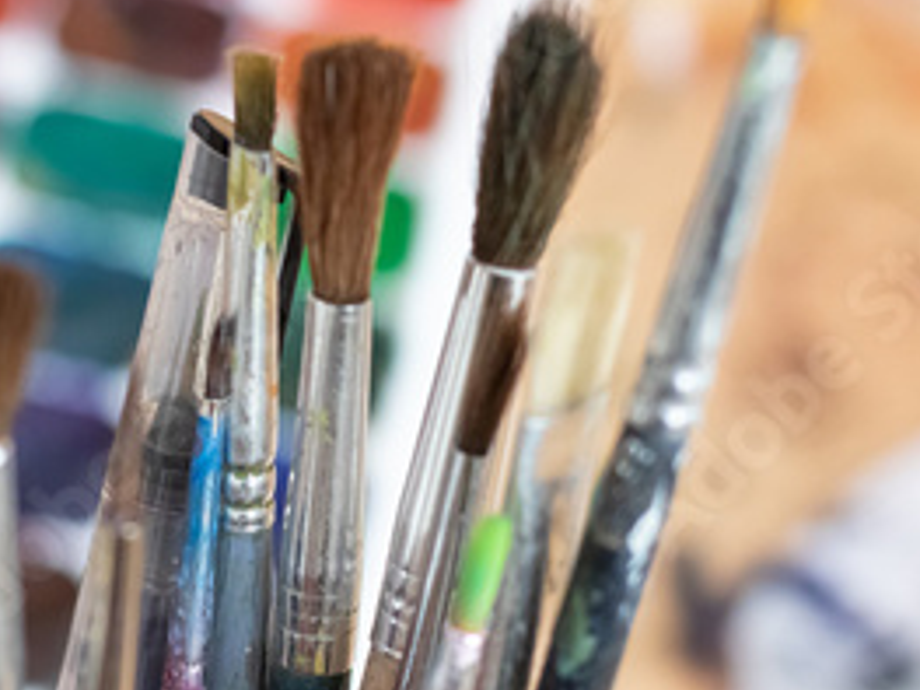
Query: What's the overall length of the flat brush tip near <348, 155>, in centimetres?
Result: 2.6
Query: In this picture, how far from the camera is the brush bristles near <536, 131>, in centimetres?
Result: 26.8
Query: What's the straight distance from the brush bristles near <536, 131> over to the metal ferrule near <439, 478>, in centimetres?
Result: 3.9
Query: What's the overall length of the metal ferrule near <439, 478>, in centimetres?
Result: 4.2
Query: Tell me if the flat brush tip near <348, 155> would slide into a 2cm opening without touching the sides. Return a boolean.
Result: True
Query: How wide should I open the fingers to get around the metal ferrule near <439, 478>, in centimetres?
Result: 0.6
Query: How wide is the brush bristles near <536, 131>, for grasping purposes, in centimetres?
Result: 1.0
